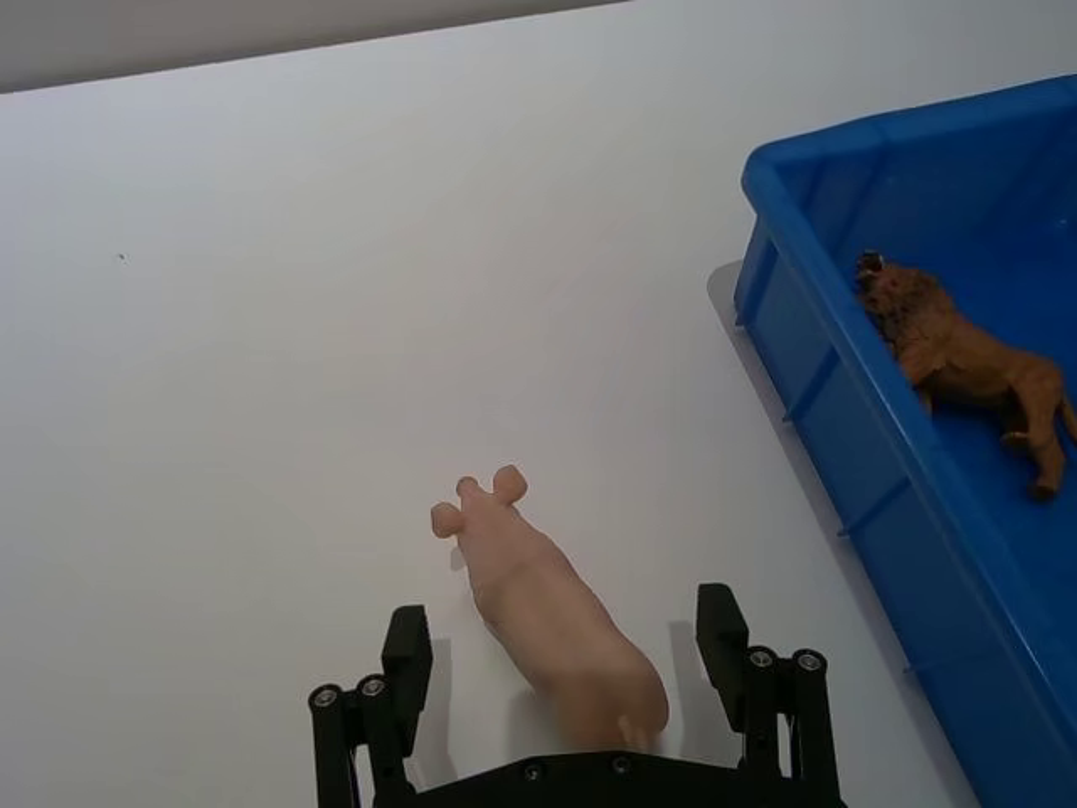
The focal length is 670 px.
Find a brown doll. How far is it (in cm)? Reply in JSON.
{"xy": [970, 362], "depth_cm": 23.3}
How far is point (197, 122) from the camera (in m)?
0.271
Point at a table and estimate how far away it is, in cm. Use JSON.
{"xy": [253, 337], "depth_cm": 23.5}
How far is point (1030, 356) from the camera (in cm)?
23.3
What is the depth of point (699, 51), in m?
0.304
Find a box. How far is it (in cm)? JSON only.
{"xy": [803, 344], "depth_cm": 21.8}
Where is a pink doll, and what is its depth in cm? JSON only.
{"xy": [527, 574], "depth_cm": 19.0}
